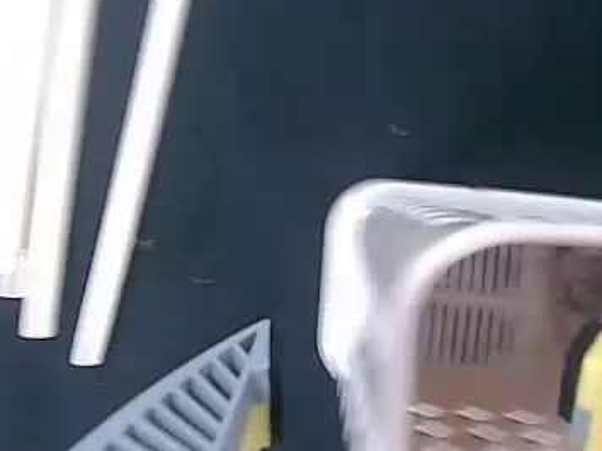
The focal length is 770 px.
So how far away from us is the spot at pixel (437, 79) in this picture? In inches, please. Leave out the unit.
10.3
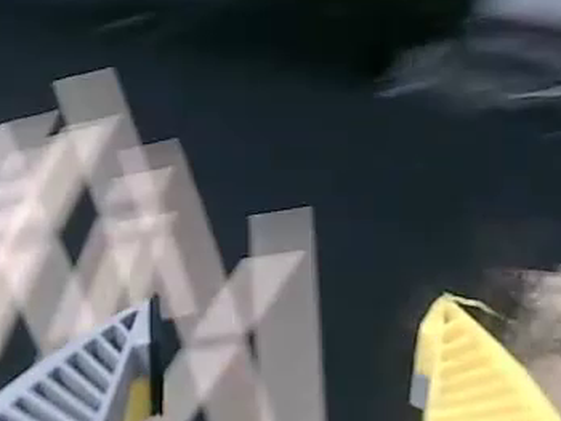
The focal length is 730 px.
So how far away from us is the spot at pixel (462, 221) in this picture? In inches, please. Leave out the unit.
16.9
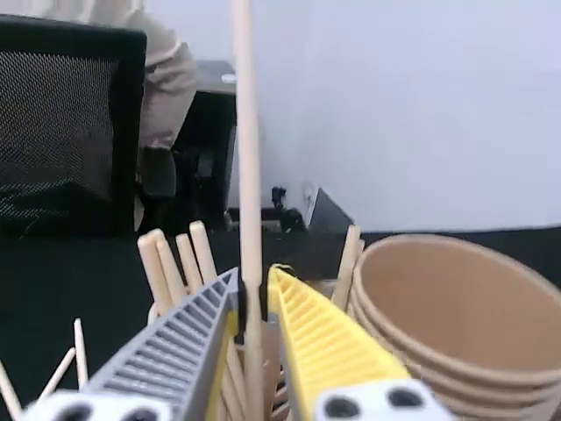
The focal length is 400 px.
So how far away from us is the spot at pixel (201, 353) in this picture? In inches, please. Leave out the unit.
3.5
